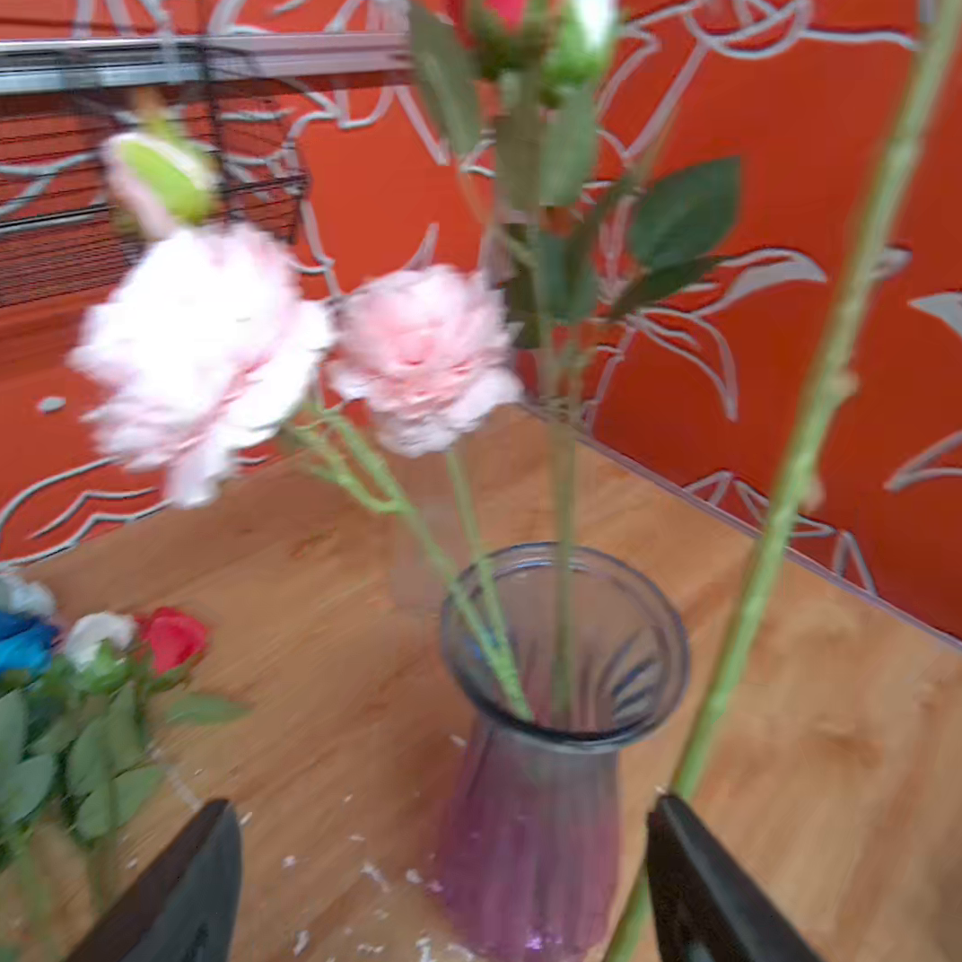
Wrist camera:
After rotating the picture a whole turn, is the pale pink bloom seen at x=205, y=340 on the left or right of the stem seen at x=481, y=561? left
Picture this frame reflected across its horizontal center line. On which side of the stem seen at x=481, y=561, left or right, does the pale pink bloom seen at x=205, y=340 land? left
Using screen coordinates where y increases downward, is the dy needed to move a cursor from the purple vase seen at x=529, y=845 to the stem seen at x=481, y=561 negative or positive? negative
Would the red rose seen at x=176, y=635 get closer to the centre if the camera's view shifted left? yes
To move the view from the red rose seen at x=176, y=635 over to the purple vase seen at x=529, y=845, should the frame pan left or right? right
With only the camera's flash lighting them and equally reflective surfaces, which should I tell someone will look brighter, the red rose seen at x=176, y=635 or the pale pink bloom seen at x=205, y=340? the pale pink bloom
